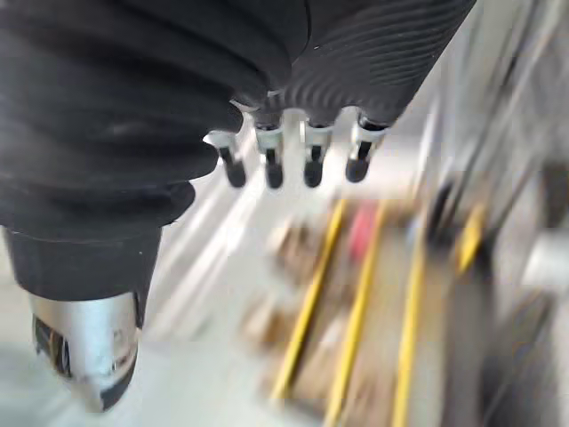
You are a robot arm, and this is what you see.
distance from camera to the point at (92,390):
0.073 meters
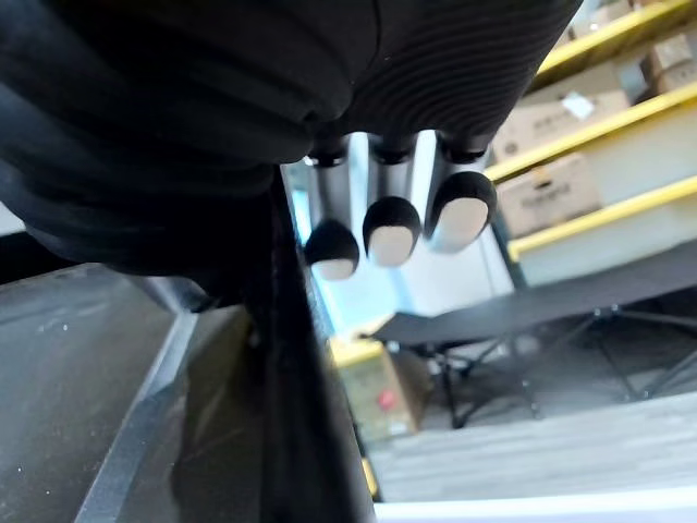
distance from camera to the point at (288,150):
0.065 meters
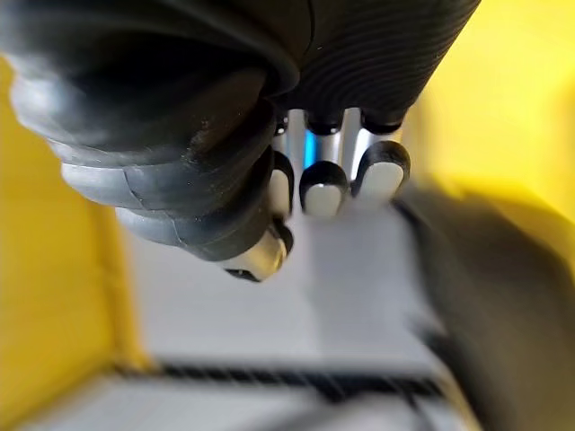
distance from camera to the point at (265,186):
0.086 meters
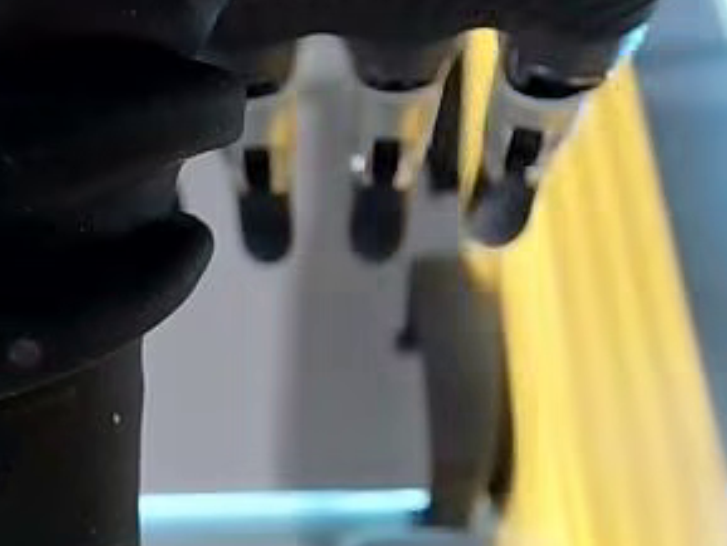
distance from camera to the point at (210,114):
0.067 meters
